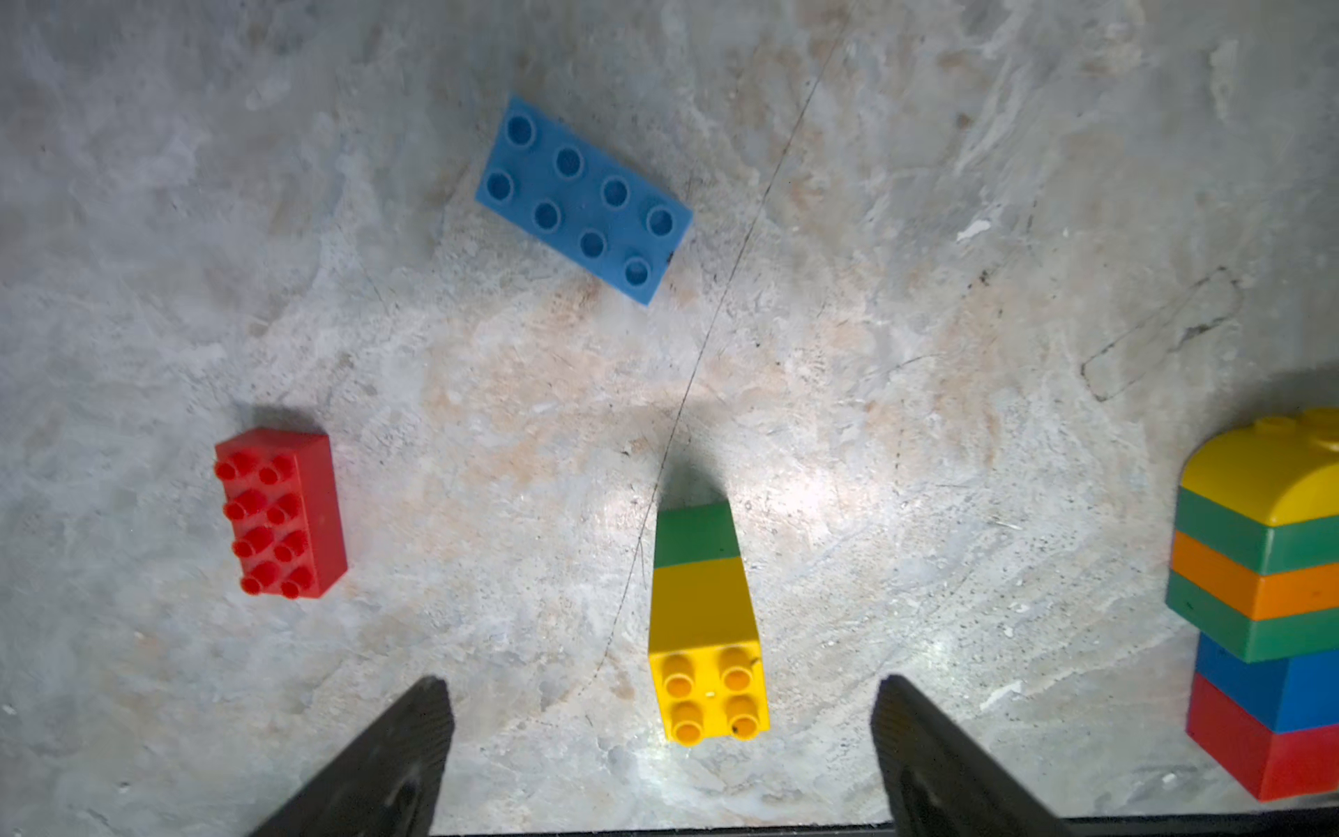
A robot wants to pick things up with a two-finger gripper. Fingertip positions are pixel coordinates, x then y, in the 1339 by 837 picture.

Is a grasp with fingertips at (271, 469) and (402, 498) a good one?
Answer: No

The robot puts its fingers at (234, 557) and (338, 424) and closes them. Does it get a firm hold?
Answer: Yes

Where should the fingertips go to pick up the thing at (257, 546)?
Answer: [[213, 529], [381, 527]]

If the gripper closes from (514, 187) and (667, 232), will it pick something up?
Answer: No

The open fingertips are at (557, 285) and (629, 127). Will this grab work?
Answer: Yes

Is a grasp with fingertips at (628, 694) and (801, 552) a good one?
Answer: Yes

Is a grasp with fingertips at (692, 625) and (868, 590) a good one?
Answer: No

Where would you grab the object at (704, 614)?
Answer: [[628, 633], [786, 609]]

